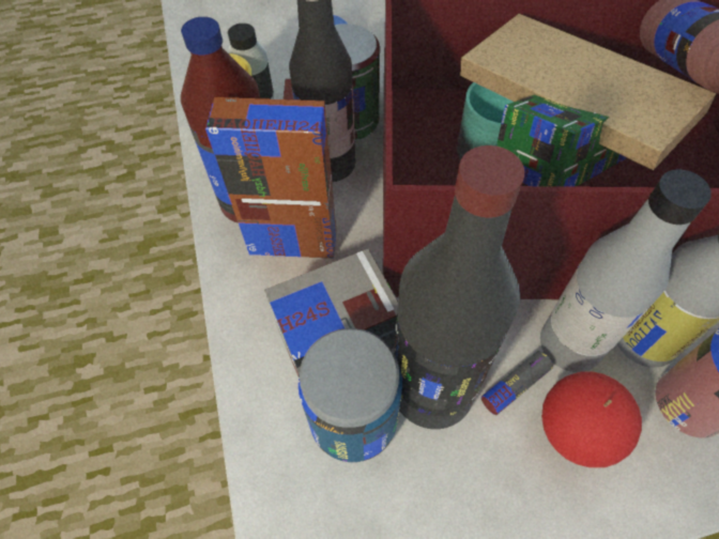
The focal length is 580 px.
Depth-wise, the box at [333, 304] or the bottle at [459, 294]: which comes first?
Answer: the bottle
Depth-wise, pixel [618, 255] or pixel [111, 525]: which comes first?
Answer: pixel [618, 255]
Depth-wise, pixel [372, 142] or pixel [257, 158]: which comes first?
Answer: pixel [257, 158]
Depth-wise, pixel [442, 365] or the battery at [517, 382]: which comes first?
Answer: pixel [442, 365]
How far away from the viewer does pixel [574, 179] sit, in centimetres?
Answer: 51.5cm
